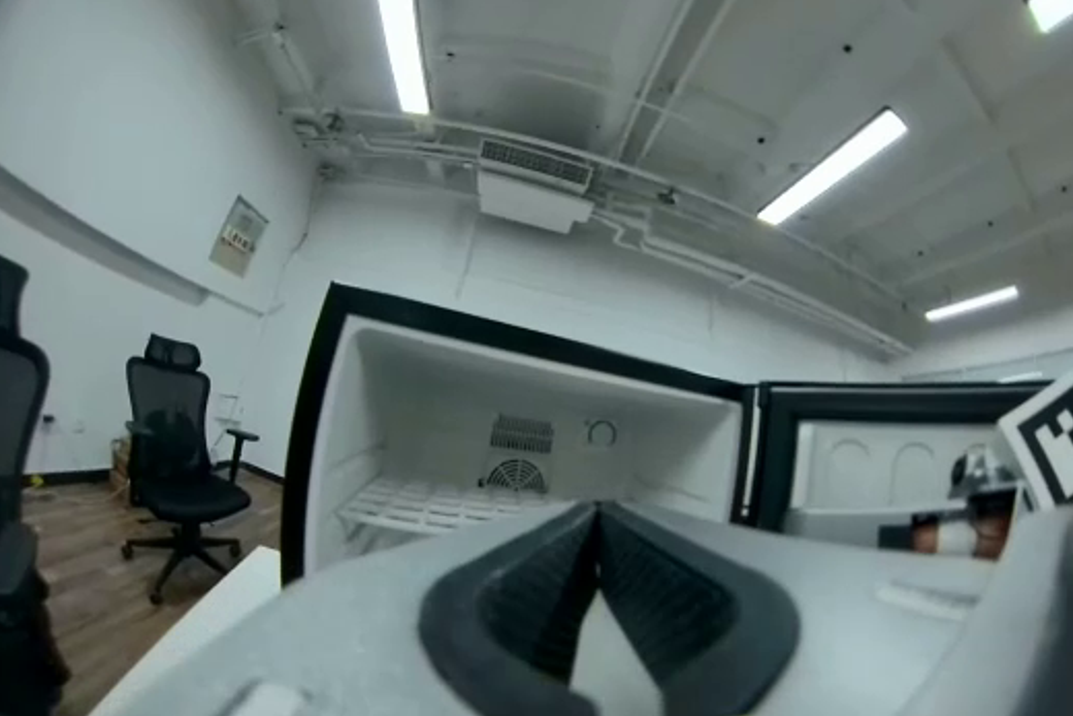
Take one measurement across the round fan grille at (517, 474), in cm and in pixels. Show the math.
Physical size ≈ 7.8 cm
Opposite edges: (490, 472), (543, 477)
Apparent size = √((543 - 490)² + (477 - 472)²) = 53 px
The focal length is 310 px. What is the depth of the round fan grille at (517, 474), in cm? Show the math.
Distance = focal length · physical size / apparent size = 310 · 7.8 / 53 = 45.6 cm
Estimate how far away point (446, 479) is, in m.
0.393
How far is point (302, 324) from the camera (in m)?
2.311
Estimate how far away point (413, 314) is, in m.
0.219
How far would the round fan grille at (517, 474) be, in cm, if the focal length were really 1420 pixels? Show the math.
Distance = focal length · physical size / apparent size = 1420 · 7.8 / 53 = 209.0 cm
